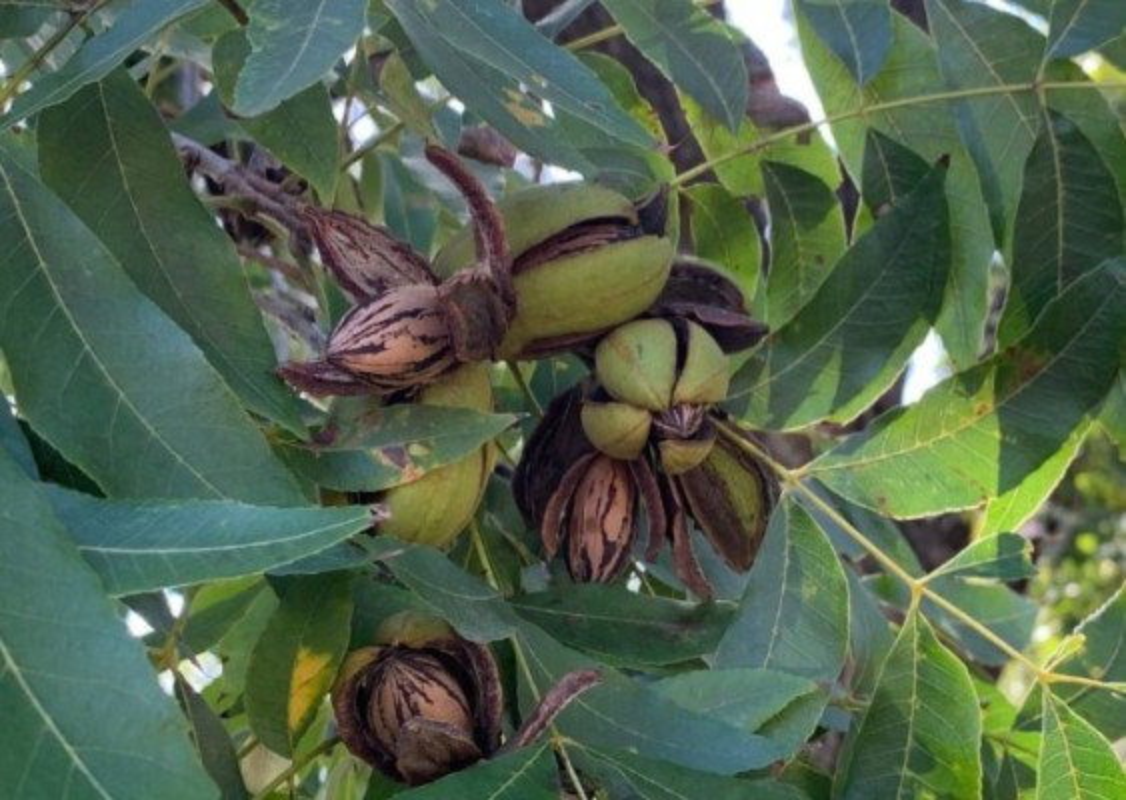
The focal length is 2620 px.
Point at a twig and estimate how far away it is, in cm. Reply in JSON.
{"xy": [243, 183], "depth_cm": 61.0}
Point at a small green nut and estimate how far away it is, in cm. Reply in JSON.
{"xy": [571, 265], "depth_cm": 51.4}
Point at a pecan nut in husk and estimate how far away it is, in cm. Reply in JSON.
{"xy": [409, 301], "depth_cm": 50.5}
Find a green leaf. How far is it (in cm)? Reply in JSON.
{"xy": [159, 231], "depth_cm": 50.2}
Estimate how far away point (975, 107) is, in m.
0.57
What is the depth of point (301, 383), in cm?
49.4
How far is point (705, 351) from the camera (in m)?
0.52
